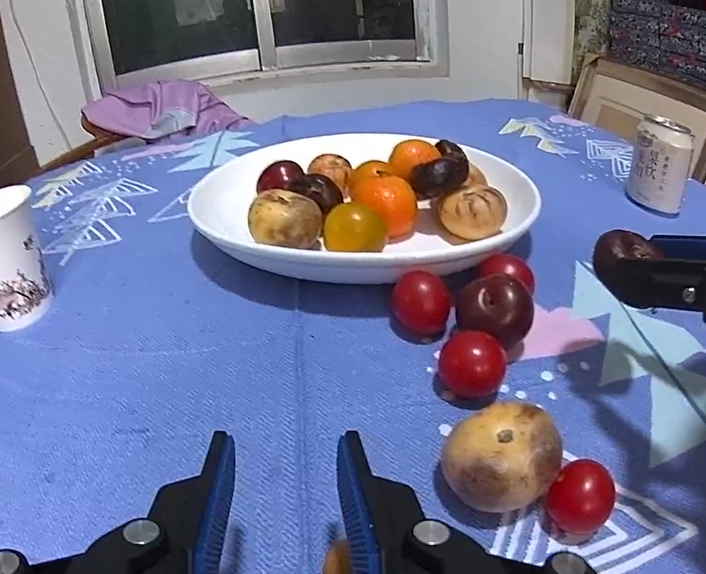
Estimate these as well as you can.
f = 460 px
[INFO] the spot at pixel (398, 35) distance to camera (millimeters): 1446
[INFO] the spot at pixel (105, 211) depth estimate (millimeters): 399
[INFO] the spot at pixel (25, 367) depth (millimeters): 216
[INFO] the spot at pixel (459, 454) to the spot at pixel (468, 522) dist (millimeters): 29
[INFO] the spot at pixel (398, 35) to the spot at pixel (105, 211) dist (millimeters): 1388
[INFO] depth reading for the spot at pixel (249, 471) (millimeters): 168
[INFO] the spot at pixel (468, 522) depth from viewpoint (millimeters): 149
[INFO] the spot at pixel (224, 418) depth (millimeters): 191
